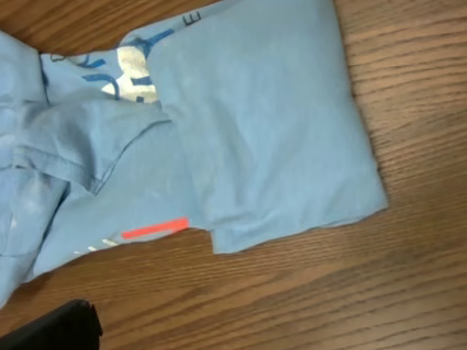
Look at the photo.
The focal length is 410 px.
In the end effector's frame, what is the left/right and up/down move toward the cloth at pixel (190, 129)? left by 7.4 cm and down by 2.5 cm
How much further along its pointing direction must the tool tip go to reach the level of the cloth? around 21.2 cm
